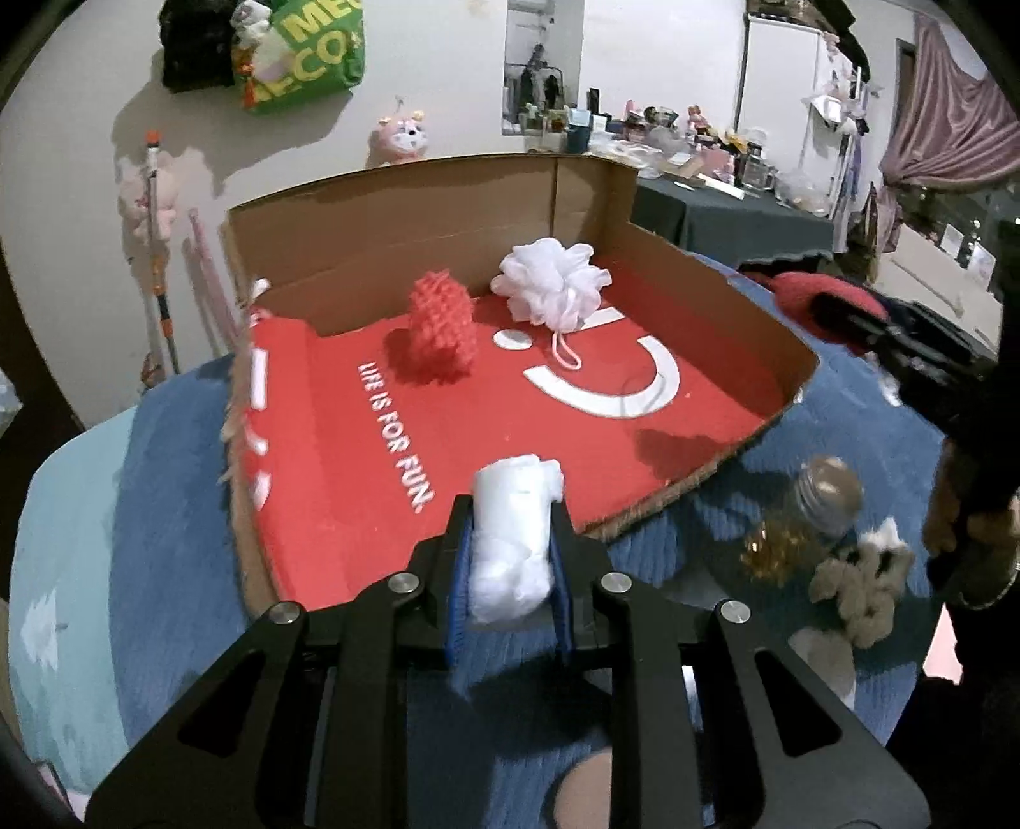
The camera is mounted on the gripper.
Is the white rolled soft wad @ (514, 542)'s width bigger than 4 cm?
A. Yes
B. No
B
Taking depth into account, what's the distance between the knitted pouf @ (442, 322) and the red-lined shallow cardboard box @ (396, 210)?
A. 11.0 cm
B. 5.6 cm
A
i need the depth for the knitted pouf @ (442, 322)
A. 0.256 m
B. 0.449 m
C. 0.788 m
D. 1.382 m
A
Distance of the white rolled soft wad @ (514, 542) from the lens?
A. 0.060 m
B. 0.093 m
B
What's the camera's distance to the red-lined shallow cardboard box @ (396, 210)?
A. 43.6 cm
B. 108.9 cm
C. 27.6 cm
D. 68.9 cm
C
